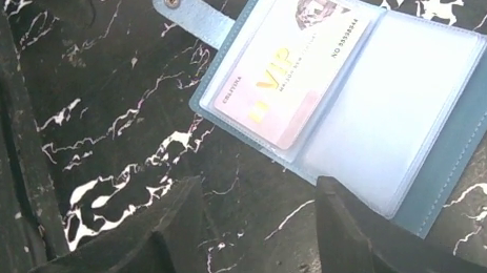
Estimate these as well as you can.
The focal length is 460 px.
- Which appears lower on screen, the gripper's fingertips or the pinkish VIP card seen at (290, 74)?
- The gripper's fingertips
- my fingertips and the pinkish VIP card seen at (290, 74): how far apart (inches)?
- About 4.7 in
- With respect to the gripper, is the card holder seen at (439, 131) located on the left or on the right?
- Right
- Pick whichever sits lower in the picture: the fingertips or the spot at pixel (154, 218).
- The spot at pixel (154, 218)
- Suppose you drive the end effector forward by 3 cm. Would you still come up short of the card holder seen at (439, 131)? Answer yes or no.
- Yes
